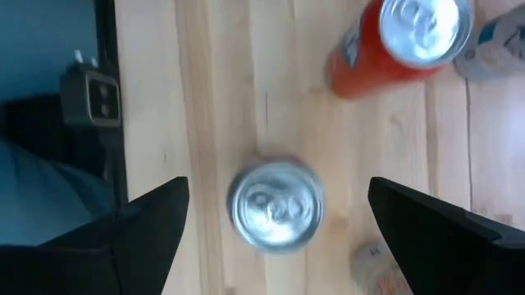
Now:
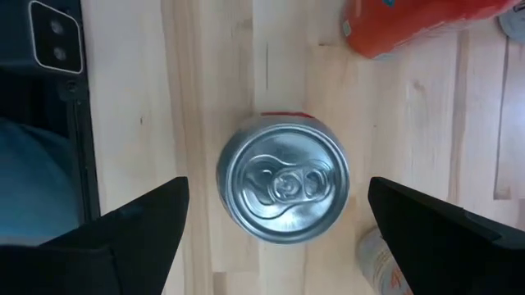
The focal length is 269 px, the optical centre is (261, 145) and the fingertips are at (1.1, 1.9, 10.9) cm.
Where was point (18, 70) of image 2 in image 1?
[76, 125]
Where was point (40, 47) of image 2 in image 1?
[93, 107]
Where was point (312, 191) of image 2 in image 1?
[296, 213]
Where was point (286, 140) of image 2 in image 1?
[277, 175]
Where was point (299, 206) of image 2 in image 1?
[287, 224]
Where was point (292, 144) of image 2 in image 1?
[281, 179]
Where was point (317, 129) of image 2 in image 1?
[299, 167]
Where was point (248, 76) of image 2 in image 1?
[250, 119]
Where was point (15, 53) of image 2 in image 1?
[74, 112]
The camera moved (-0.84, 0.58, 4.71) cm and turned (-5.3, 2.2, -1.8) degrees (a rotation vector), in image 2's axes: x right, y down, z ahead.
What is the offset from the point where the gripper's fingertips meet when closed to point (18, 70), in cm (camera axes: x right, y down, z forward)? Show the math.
In image 1: (76, 125)
Lens distortion: small
With the camera's turn undone = (76, 125) rotated by (5.3, -2.2, 1.8) degrees = (59, 93)
Disparity in x = 59 − 18 = 41 px
Pixels from centre = 59 − 261 = -202 px
Depth = (focal length × move right − pixels from centre × move ahead) ÷ disparity = (269 × (-0.84) − (-202) × 4.71) ÷ 41 = (-225.96 − (-951.42)) ÷ 41 = 725.46 ÷ 41 = 17.7 cm
Right of the camera ≈ -16.3 cm
Down from the camera ≈ -5.0 cm
Offset = (right, down, depth) − fingertips = (-16.3, -5.0, 17.7) − (1.1, 1.9, 10.9) = (-17.4, -6.9, 6.8) cm
Would the fingertips close on that exact spot? no
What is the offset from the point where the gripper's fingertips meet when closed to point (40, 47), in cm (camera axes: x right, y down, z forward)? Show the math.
In image 1: (93, 107)
Lens distortion: small
With the camera's turn undone = (93, 107) rotated by (5.3, -2.2, 1.8) degrees = (77, 74)
Disparity in x = 77 − 40 = 37 px
Pixels from centre = 77 − 261 = -184 px
Depth = (focal length × move right − pixels from centre × move ahead) ÷ disparity = (269 × (-0.84) − (-184) × 4.71) ÷ 37 = (-225.96 − (-866.64)) ÷ 37 = 640.68 ÷ 37 = 17.3 cm
Right of the camera ≈ -14.5 cm
Down from the camera ≈ -6.4 cm
Offset = (right, down, depth) − fingertips = (-14.5, -6.4, 17.3) − (1.1, 1.9, 10.9) = (-15.6, -8.3, 6.4) cm
Would the fingertips close on that exact spot? no
